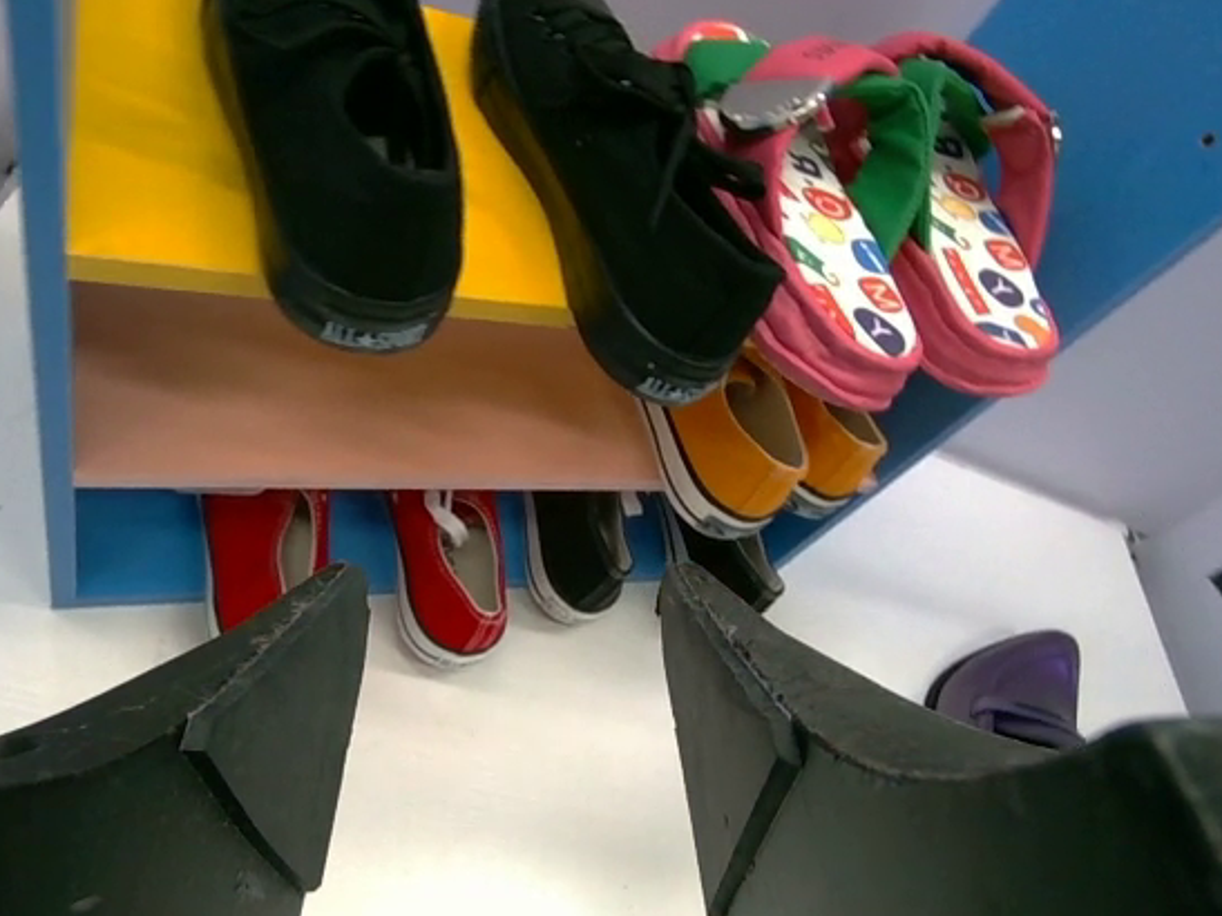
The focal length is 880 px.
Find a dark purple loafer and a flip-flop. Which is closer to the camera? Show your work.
Dark purple loafer: at (1015, 691), depth ~ 65.0 cm
Flip-flop: at (966, 266), depth ~ 43.4 cm
Depths: 43.4 < 65.0
Closer: flip-flop
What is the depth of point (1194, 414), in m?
0.83
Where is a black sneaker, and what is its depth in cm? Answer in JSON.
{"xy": [313, 34], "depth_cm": 27.4}
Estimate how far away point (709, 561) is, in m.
0.62
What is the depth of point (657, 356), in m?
0.32
